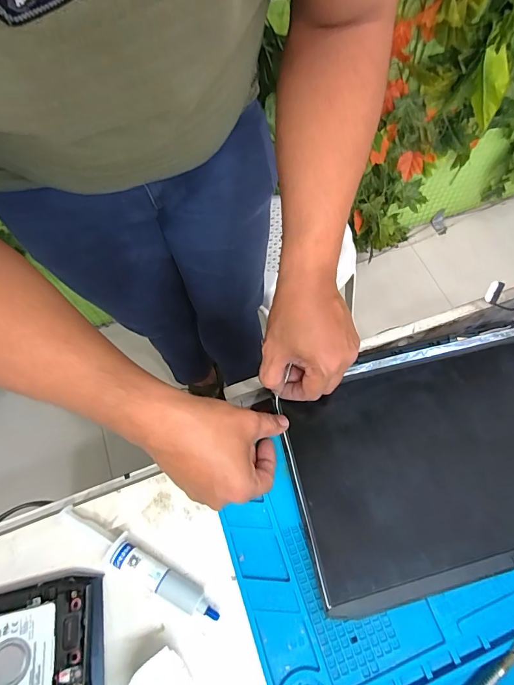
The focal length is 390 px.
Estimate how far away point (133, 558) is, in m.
0.336
